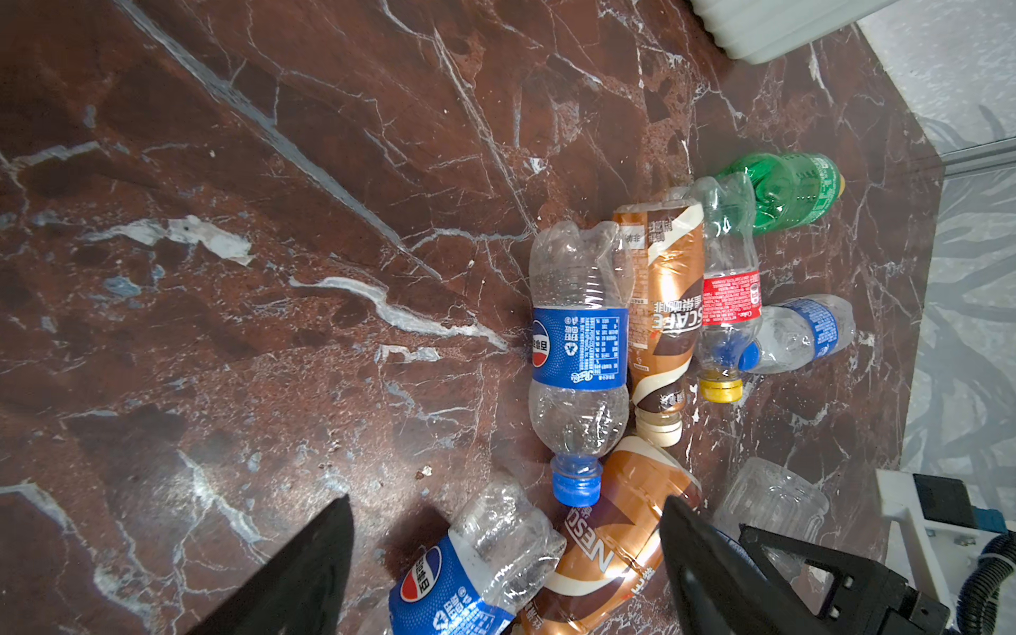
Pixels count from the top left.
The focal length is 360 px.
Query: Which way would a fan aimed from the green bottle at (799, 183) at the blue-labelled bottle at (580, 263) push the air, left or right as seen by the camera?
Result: left
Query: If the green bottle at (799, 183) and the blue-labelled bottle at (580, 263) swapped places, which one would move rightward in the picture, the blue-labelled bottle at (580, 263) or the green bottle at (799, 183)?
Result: the blue-labelled bottle
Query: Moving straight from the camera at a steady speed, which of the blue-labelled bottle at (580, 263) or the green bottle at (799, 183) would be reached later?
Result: the green bottle
